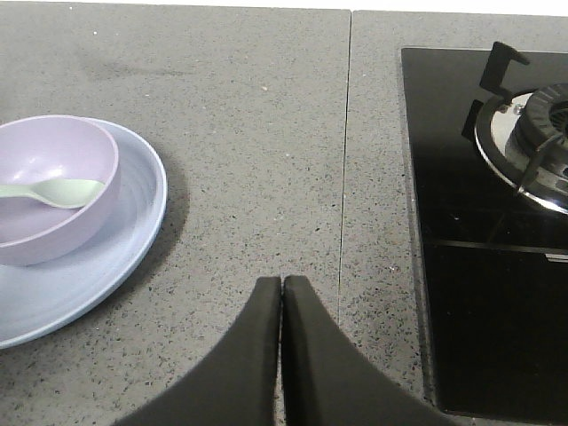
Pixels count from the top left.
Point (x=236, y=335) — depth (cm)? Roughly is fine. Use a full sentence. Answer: From the lens, point (x=236, y=335) is about 9 cm away.
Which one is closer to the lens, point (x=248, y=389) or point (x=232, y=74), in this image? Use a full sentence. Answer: Of the two, point (x=248, y=389) and point (x=232, y=74), the one nearest the camera is point (x=248, y=389).
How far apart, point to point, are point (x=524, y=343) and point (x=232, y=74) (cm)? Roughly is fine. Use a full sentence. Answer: A straight line from point (x=524, y=343) to point (x=232, y=74) would be 39 cm long.
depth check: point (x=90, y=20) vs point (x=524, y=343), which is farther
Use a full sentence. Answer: Of point (x=90, y=20) and point (x=524, y=343), the more remote from the camera is point (x=90, y=20).
